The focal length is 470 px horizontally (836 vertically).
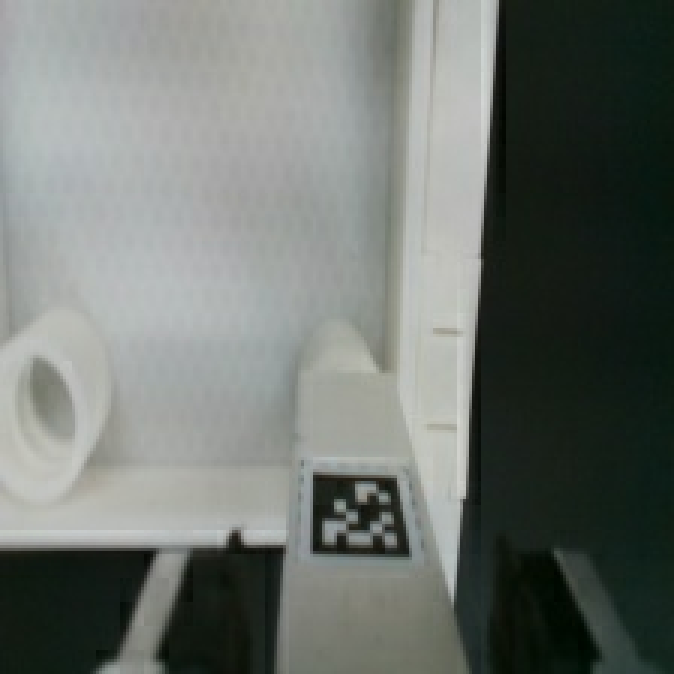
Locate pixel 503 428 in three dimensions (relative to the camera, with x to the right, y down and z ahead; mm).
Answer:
(70, 24, 206)

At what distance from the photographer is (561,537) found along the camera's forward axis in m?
0.217

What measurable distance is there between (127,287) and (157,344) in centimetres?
1.6

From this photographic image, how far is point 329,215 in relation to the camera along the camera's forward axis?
18.5 cm

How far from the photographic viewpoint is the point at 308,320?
190 mm

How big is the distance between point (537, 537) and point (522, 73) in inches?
4.50

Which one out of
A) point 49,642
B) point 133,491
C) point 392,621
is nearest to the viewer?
point 392,621

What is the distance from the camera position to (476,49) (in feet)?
0.525

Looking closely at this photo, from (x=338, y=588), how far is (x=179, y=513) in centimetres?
9.6

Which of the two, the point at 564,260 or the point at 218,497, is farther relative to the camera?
the point at 564,260

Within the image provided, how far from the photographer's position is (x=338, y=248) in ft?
0.614

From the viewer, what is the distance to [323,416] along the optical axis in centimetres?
13.3

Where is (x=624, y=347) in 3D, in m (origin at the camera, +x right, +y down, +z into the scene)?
(0.123, 0.004, 0.208)

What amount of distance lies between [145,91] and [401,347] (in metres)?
0.105

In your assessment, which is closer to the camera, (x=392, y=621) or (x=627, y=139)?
(x=392, y=621)

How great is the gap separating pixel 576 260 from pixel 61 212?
0.661 feet

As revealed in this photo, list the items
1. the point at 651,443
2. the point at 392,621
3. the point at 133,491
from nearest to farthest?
1. the point at 392,621
2. the point at 133,491
3. the point at 651,443

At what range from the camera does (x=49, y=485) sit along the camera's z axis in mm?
161

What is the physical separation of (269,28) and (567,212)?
12.6cm

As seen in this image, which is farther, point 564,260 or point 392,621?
point 564,260

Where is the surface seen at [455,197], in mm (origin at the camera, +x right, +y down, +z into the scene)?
(40, -26, 166)

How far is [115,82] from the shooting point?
6.64 inches

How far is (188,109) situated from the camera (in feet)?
0.567
